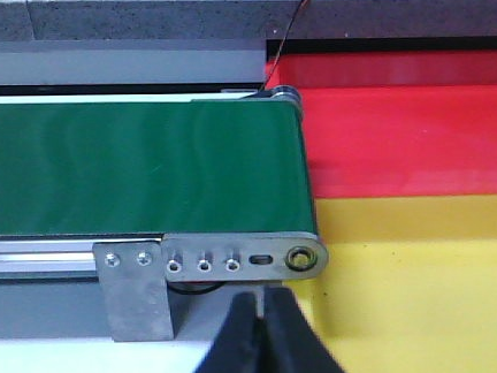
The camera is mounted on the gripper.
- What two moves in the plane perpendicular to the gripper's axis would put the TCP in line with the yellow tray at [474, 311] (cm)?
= right: 11.9, then down: 11.2
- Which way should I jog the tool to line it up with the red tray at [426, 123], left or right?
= right
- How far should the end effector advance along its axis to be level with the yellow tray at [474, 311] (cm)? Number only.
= 18.0
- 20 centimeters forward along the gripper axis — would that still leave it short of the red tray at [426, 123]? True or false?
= True.
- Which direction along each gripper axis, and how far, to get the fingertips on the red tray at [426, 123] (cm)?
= right: 14.7, then down: 6.2, then forward: 40.3
